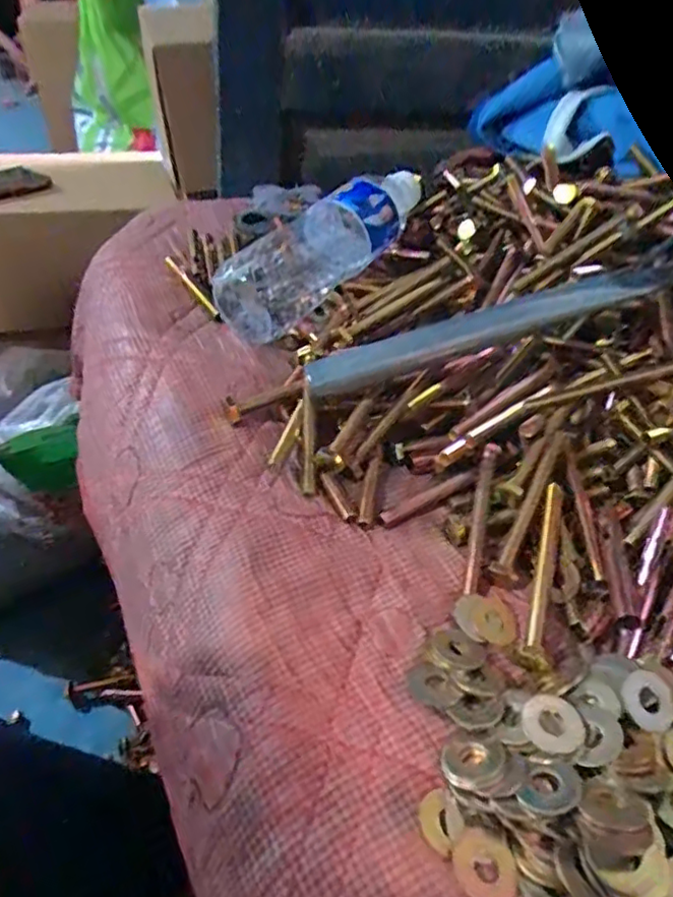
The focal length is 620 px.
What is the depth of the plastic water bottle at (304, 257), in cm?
48.6
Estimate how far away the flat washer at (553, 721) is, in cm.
25.7
